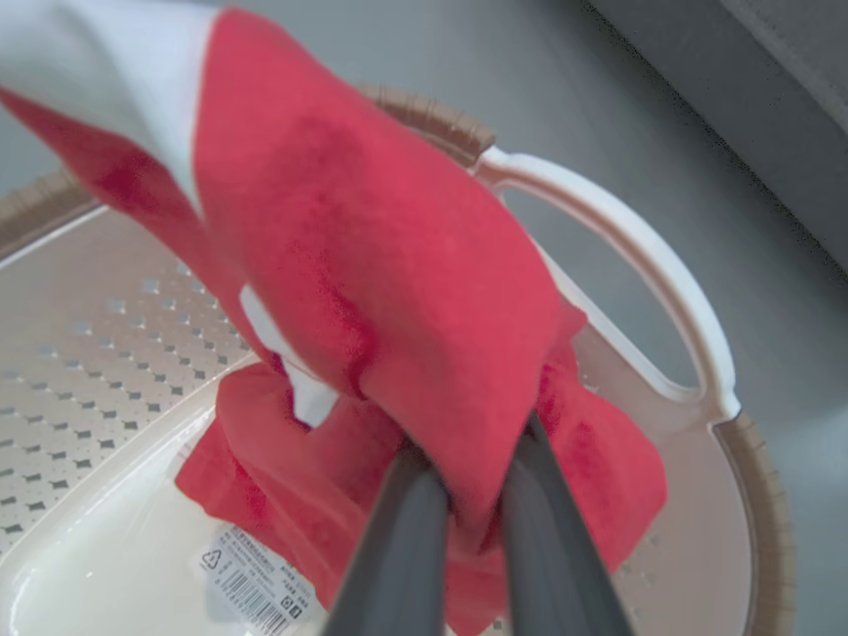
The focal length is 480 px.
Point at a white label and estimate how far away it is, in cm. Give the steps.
Pixel: (250, 577)
Edges: (213, 538), (298, 627)
Span in pixels = √((298 - 213)² + (627 - 538)²) = 123 px
Physical span ≈ 5.9 cm
Depth = focal length · physical span / span in pixels = 480 · 5.9 / 123 = 23.0 cm
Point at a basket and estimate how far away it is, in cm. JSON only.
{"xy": [55, 343], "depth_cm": 15.9}
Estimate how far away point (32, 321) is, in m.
0.145
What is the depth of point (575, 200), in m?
0.127
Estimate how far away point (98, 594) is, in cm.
21.2
